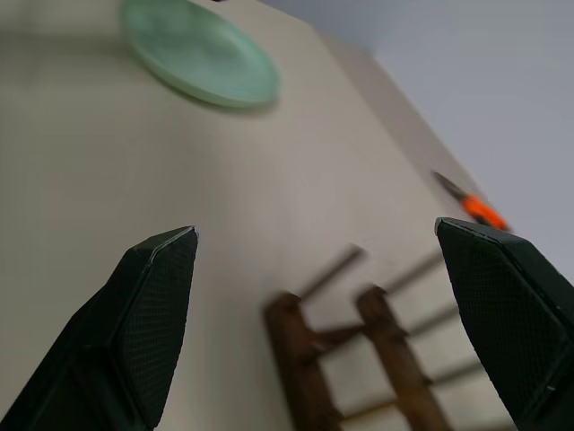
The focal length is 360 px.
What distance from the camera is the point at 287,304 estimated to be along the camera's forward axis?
0.25 metres

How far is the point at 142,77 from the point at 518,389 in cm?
35.9

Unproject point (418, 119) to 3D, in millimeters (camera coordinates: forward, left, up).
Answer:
(737, -285, 200)

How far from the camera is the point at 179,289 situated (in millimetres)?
88

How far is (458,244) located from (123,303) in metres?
0.08

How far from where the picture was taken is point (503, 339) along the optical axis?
0.238ft

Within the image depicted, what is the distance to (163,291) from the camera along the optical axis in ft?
0.25

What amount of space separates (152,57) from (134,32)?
0.149ft

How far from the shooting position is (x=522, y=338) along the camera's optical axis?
0.218 feet

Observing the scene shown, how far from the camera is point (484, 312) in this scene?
0.08 metres

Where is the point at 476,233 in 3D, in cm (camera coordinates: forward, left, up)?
(8.2, -4.5, -0.4)

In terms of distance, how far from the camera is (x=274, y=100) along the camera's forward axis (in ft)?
1.48

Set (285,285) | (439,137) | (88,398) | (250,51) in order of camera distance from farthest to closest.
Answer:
(439,137)
(250,51)
(285,285)
(88,398)

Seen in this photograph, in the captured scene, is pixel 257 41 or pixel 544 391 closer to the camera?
pixel 544 391

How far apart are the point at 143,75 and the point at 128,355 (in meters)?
0.33

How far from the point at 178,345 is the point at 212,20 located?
1.605ft

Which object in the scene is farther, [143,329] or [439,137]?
[439,137]

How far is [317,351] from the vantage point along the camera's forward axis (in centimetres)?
24.0

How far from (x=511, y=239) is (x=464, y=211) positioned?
55.4 cm

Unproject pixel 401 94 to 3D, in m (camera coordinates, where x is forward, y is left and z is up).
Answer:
(0.765, -0.259, 0.262)

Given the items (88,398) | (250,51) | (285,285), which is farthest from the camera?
(250,51)

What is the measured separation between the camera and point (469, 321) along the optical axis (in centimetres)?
8.8

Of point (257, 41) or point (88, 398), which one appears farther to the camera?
point (257, 41)
